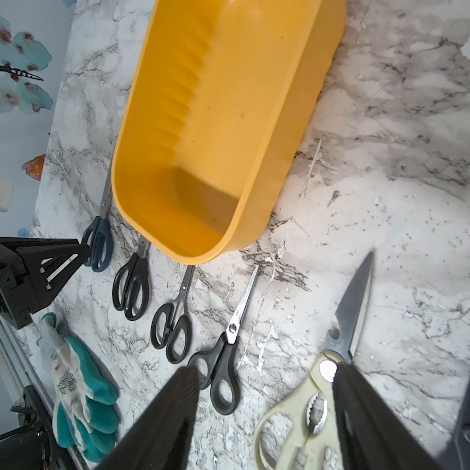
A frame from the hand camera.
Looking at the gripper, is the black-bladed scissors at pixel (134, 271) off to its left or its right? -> left
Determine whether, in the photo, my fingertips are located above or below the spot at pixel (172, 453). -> above
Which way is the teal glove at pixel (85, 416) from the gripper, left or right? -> left
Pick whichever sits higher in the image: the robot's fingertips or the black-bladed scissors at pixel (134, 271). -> the black-bladed scissors at pixel (134, 271)
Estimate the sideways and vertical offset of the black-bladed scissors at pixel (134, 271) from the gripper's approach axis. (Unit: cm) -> left: 15.3 cm and down: 9.6 cm
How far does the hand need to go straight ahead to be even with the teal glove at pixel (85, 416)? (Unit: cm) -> approx. 14.1 cm
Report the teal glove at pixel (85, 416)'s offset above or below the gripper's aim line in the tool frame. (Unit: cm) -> down: 26.2 cm
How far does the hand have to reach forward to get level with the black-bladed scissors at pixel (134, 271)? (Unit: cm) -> approx. 20.6 cm
